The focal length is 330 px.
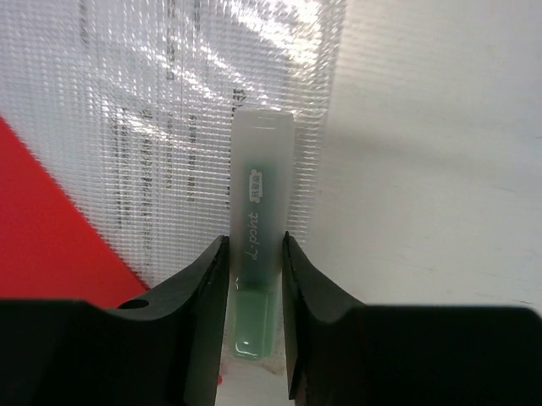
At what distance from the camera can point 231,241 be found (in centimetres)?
14.0

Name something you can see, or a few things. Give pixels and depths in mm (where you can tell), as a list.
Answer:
- clear plastic sleeve [152,128]
- green marker [260,169]: 126 mm

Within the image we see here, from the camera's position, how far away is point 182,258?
0.184m

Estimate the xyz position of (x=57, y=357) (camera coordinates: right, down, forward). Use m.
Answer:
(-0.021, 0.015, 0.033)

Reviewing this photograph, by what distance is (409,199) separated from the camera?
174 mm

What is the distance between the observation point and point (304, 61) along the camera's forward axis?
15.1 cm

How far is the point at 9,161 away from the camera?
16.7cm

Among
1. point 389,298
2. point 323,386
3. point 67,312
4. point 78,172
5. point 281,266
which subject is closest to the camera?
point 67,312

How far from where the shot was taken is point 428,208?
175mm

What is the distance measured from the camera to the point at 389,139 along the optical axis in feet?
0.536

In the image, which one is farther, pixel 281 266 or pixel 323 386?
pixel 281 266

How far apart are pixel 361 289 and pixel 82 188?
0.535 feet

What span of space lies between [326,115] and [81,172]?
12.8 cm

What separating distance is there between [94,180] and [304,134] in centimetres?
11.1

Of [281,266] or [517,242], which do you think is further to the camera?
[517,242]

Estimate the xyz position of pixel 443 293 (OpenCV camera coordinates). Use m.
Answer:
(0.101, 0.050, 0.192)

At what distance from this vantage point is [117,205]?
17.5cm

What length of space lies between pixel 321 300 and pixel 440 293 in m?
0.146
